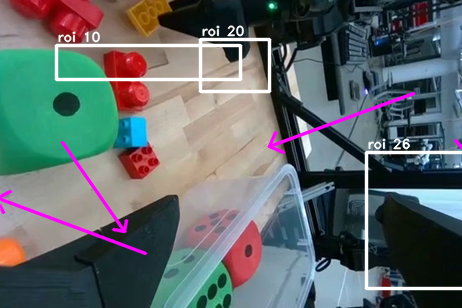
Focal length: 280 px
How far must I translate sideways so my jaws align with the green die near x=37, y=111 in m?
0.150 m to the left
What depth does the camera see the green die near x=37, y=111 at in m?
About 0.177 m
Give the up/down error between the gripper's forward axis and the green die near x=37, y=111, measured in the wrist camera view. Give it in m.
0.022 m up
